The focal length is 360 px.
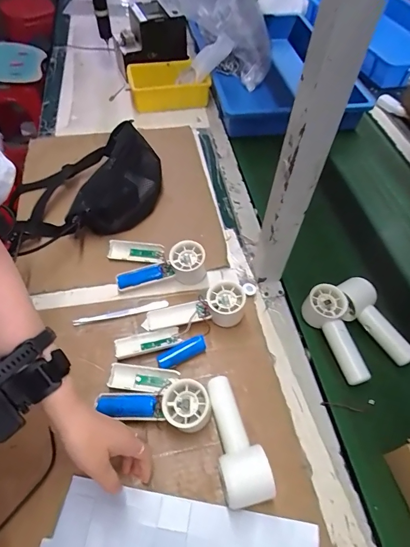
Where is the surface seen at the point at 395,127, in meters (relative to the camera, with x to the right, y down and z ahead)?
(0.475, -0.364, 0.896)

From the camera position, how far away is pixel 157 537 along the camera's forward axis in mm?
403

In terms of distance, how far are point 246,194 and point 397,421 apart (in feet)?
1.604

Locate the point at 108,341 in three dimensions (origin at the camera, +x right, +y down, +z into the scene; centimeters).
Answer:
(-14.6, 10.3, 54.3)

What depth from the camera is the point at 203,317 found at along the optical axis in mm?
548

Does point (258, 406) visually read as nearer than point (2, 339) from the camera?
No

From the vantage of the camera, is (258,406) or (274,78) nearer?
(258,406)

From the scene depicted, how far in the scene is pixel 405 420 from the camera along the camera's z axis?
491mm

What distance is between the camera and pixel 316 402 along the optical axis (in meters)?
0.506

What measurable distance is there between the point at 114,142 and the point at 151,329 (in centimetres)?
39.0

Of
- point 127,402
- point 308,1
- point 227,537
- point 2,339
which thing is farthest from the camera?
point 308,1

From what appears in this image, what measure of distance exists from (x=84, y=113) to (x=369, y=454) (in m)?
0.927

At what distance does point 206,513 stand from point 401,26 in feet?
5.111

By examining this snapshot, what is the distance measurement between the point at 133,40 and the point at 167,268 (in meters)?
0.717

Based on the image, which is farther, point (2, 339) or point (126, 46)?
point (126, 46)

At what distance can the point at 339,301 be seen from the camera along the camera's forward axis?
559mm

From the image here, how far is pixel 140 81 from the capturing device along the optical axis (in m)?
0.869

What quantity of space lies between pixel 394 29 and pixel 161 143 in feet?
3.364

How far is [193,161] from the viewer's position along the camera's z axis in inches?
31.95

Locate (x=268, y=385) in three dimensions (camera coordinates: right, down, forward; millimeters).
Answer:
(90, 160, 510)

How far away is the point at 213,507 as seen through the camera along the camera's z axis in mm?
423

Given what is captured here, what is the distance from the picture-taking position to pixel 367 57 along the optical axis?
1.010 meters

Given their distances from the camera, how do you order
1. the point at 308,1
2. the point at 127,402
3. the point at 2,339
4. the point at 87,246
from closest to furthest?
the point at 2,339 → the point at 127,402 → the point at 87,246 → the point at 308,1
